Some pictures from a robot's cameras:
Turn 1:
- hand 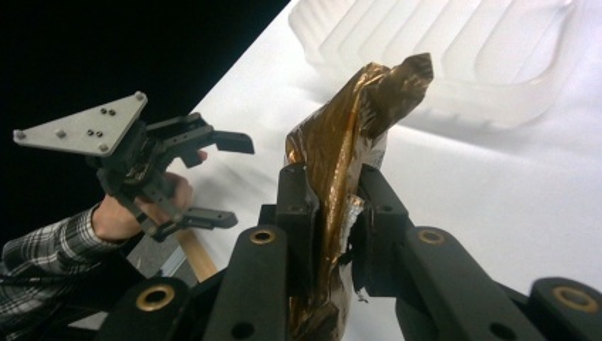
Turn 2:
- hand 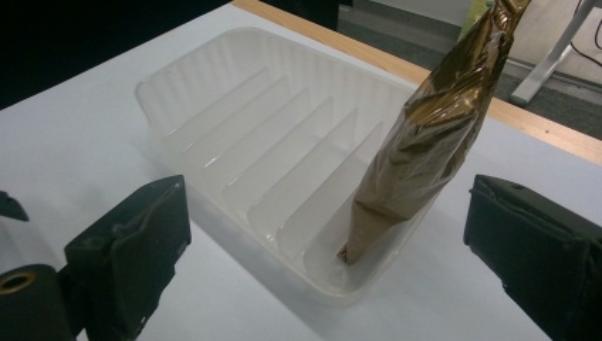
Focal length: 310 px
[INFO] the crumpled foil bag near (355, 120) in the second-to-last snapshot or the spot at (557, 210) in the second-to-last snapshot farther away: the spot at (557, 210) in the second-to-last snapshot
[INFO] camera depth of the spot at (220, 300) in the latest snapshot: 23.2 centimeters
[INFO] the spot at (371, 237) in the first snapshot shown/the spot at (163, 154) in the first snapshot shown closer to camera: the spot at (371, 237) in the first snapshot shown
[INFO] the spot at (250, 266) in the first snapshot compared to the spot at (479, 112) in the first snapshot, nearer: the spot at (250, 266) in the first snapshot
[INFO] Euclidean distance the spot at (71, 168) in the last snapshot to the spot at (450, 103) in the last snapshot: 36.7 centimeters
